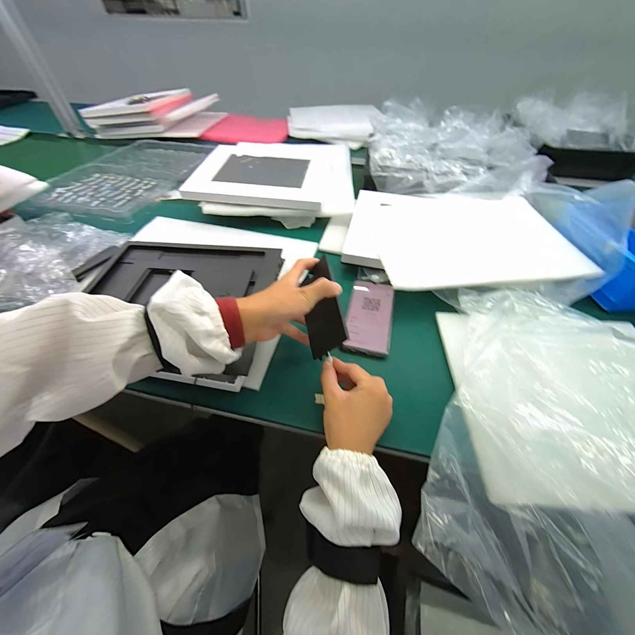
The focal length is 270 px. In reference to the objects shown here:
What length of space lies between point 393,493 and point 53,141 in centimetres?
157.6

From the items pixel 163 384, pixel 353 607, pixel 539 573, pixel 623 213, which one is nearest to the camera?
pixel 353 607

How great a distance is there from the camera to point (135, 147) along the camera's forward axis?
36.43 inches

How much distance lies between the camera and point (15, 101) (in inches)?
52.53

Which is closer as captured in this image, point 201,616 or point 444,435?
point 444,435

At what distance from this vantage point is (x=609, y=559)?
0.777 feet

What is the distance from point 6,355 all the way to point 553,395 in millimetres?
508

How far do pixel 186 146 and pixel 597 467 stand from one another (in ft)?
3.99

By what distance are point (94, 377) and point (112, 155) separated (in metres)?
0.98

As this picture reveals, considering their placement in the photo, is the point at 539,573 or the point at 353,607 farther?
the point at 539,573

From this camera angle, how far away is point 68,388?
0.20 meters

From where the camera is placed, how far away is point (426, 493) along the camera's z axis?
240 millimetres

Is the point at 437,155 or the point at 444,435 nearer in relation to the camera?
the point at 444,435

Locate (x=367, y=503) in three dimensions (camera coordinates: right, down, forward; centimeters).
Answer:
(4.2, 15.6, 22.5)

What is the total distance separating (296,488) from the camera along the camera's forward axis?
97.7 centimetres

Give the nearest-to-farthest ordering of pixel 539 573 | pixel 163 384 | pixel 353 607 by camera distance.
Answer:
pixel 353 607
pixel 539 573
pixel 163 384

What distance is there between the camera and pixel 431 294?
0.45 metres

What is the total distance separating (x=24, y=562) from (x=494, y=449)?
0.48 m

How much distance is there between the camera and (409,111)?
2.383 ft

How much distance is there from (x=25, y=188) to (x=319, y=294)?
66.0cm

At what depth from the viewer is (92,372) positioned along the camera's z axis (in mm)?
204

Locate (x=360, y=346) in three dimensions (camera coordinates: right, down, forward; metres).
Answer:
(0.062, 0.042, 0.389)

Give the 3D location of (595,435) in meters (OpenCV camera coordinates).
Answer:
(0.298, 0.127, 0.288)
